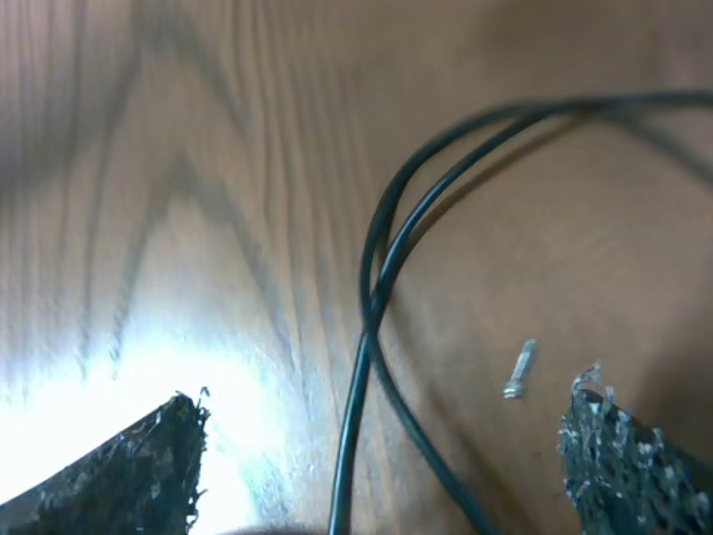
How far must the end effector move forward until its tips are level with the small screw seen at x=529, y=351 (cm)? That'd be 8.1 cm.
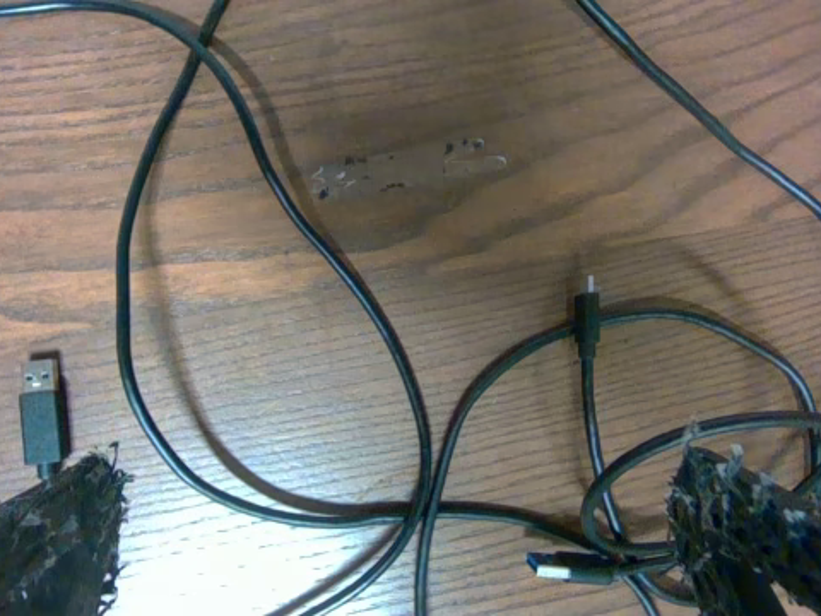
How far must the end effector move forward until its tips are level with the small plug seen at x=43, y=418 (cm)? That'd be 10.2 cm.
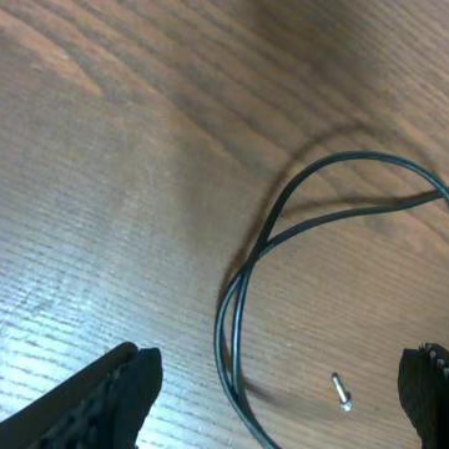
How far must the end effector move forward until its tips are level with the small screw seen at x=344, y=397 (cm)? That'd be 10.6 cm.
